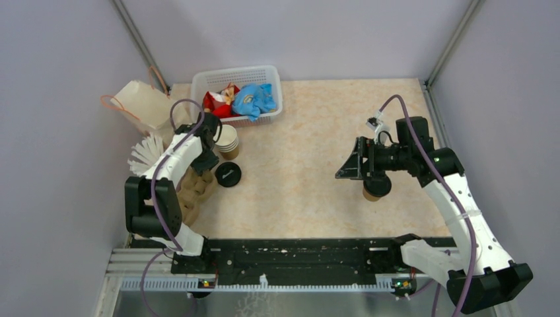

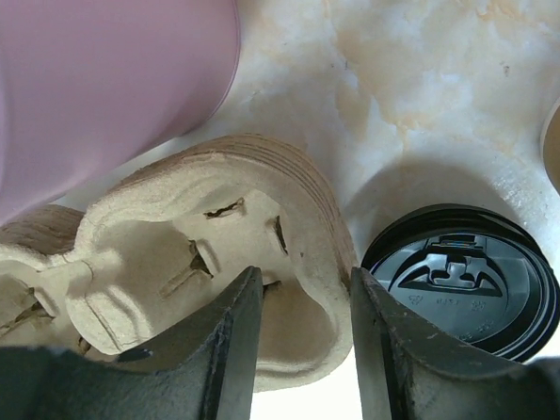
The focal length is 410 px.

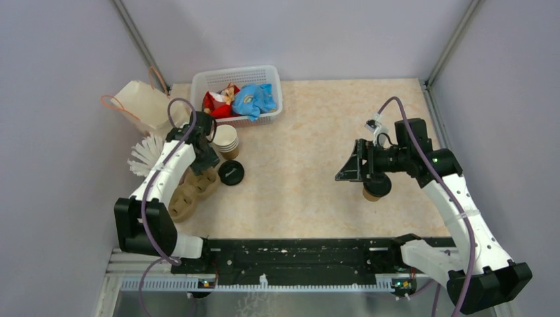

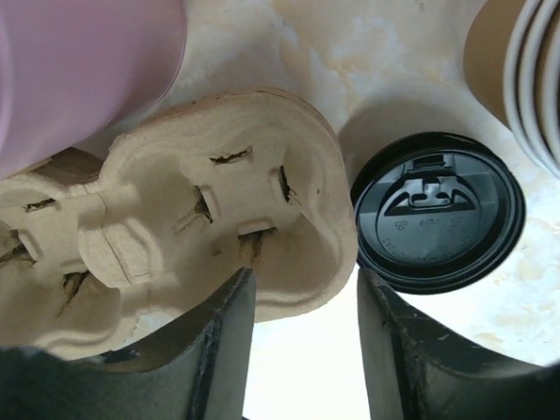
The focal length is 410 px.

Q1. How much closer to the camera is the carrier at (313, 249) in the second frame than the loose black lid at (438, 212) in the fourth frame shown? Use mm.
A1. 81

